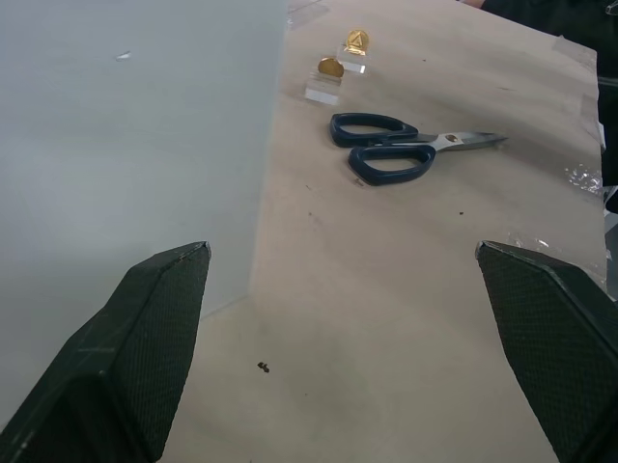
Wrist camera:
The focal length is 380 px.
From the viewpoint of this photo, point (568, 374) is 2.6 inches away.
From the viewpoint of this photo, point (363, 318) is 7.4 inches away.
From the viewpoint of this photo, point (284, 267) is 7.8 inches away.
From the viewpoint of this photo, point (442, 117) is 13.7 inches away.
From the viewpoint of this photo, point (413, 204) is 10.2 inches away.
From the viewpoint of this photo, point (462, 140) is 12.7 inches away.
